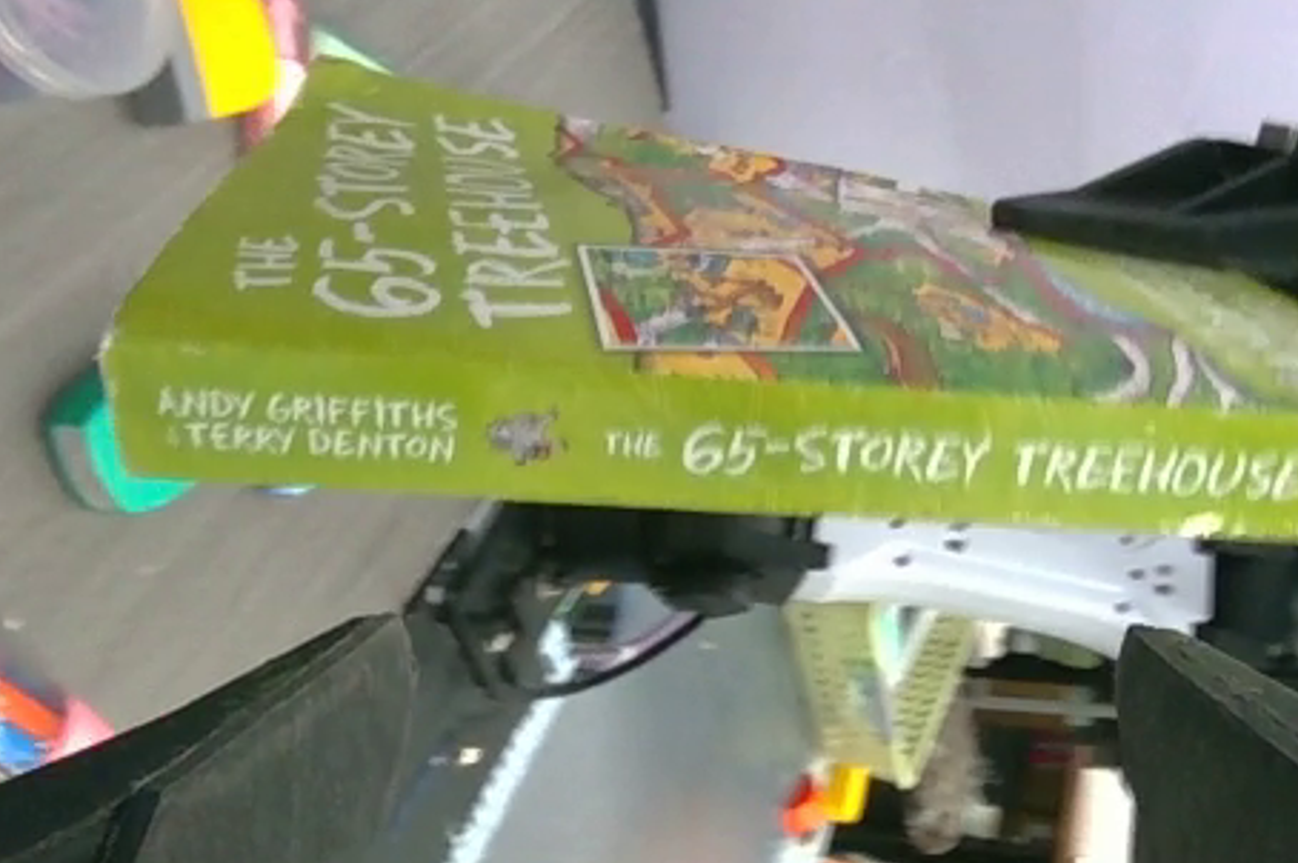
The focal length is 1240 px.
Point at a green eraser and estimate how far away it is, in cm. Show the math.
Pixel: (75, 430)
Edge pixels: (56, 397), (147, 510)
Size in pixels = √((147 - 56)² + (510 - 397)²) = 145 px
Real size ≈ 4.2 cm
Depth = focal length × real size / size in pixels = 1240 × 4.2 / 145 = 35.9 cm
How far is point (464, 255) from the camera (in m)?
0.191
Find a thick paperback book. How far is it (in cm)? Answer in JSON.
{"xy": [496, 301], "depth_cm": 17.7}
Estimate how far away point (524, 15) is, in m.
0.618
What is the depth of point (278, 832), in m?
0.104
